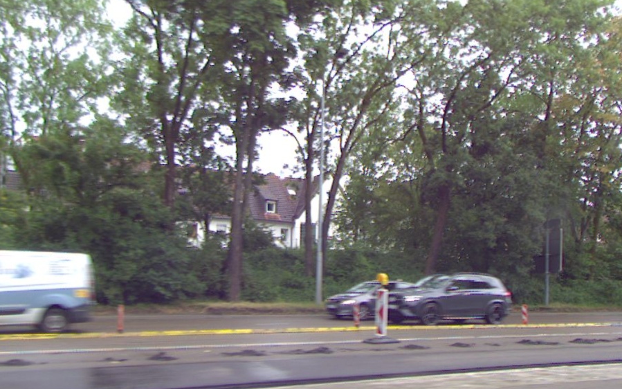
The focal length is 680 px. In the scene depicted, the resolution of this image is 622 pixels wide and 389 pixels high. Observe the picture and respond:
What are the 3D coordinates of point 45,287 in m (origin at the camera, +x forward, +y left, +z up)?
(15.90, 6.35, -2.12)

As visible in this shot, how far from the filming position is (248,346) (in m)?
13.0

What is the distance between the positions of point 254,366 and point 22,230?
18.3 metres

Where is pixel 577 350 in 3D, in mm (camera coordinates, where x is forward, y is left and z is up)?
(14226, -5579, -3141)

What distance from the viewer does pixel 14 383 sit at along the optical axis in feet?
28.0

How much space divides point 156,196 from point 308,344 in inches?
554

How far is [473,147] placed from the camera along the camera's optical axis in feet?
126

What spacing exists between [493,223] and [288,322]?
1653cm

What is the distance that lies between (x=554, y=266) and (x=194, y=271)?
21.4 m

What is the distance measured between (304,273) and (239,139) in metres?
7.01

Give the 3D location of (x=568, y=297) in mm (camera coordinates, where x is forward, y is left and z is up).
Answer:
(37160, -13969, -5382)

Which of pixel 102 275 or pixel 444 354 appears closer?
pixel 444 354

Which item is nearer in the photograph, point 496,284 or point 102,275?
point 102,275

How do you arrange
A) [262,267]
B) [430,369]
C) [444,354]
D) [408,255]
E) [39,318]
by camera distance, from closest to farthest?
1. [430,369]
2. [444,354]
3. [39,318]
4. [262,267]
5. [408,255]

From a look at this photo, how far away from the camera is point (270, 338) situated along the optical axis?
50.7ft

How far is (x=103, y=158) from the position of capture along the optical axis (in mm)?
24155

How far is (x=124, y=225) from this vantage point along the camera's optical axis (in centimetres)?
2465

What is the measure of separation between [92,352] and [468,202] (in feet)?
81.0

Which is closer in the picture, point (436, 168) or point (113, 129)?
point (113, 129)

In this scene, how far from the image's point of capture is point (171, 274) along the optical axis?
24821mm

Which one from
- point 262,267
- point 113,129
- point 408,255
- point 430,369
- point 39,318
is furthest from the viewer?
point 408,255

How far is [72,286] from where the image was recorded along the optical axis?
16264 mm

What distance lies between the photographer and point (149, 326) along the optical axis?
1657 centimetres
